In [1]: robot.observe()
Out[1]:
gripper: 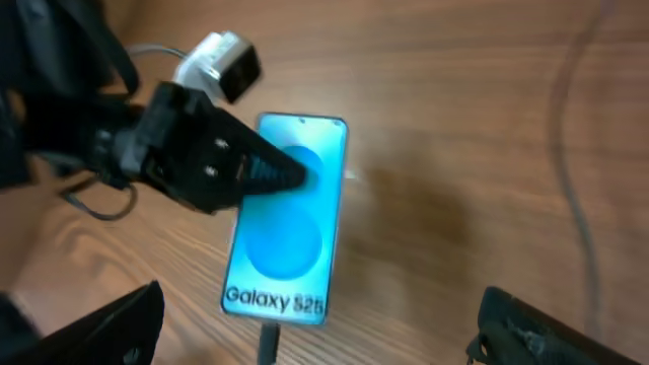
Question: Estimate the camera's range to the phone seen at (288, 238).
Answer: The camera is 21.7 cm from the phone seen at (288, 238).

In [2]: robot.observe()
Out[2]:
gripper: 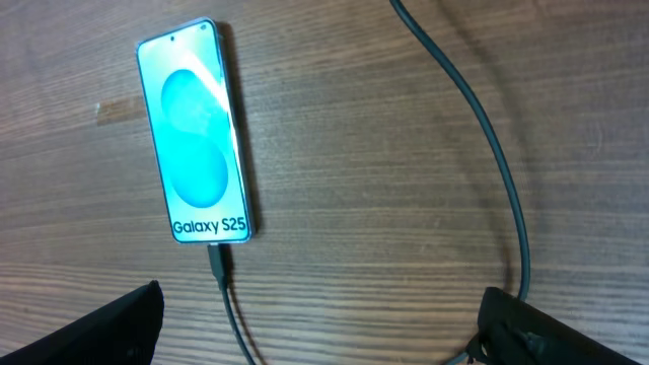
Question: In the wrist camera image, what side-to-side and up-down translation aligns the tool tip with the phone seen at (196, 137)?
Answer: You'd go 8.5 cm to the left and 0.7 cm up.

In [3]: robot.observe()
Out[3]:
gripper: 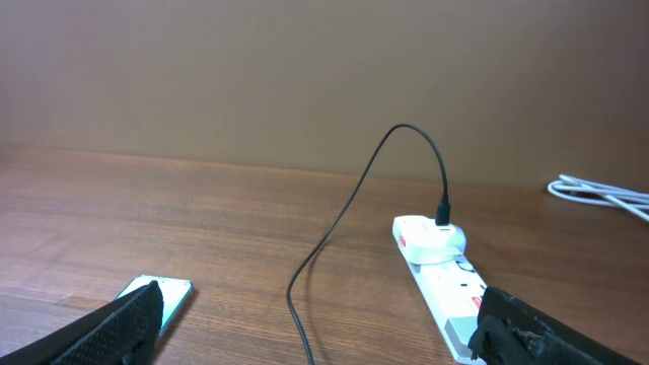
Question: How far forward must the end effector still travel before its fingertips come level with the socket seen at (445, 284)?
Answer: I'd say 18.7 cm.

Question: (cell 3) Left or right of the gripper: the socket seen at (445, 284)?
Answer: I'd say right.

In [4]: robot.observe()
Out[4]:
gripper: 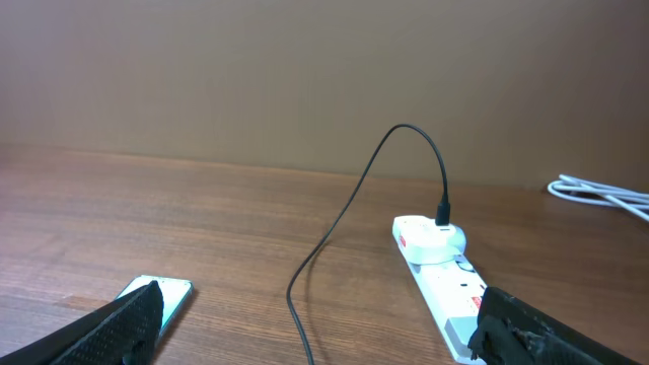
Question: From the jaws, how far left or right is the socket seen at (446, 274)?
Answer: From here, 13.0 cm to the right.

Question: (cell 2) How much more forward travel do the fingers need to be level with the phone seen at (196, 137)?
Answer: That'd be 14.1 cm.

